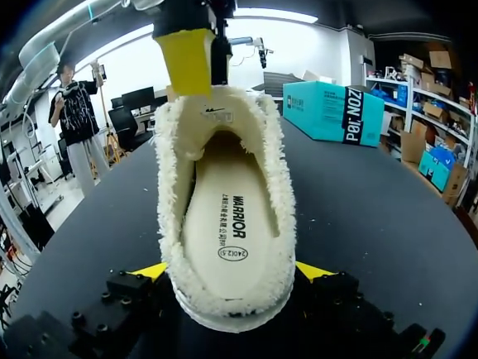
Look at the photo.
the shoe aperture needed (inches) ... 3
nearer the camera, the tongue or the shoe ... shoe
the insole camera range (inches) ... 4
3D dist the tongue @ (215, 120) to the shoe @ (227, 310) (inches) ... 5
